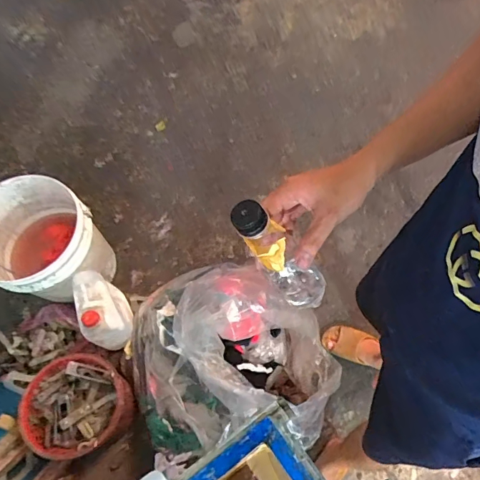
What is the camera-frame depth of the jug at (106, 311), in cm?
126.5
